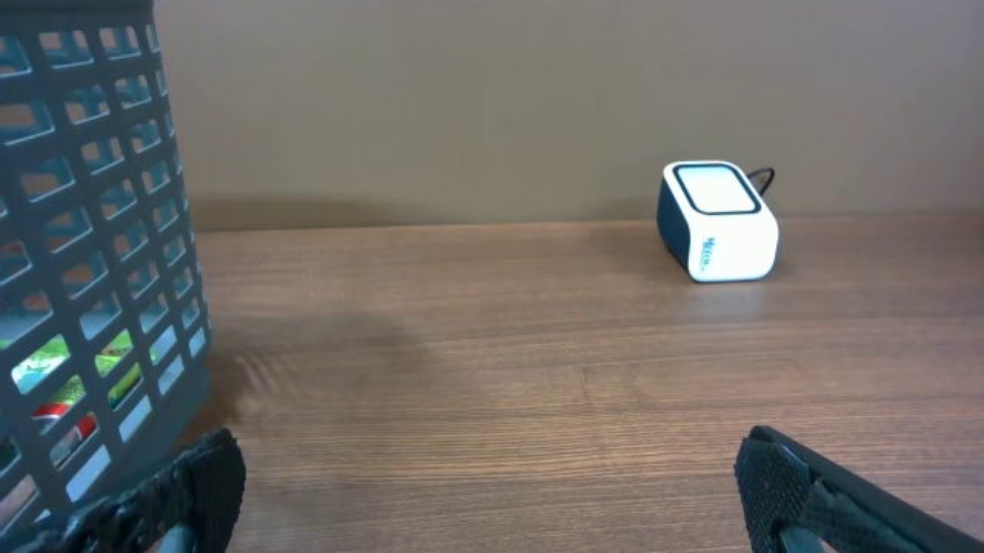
Quick check: fingertips to the basket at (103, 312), along the approach axis, how far? Measure in cm. Digits only.
14.5

How much left-right adjustment before the fingers are lined up with the basket? Measure in cm.
left: 19.6

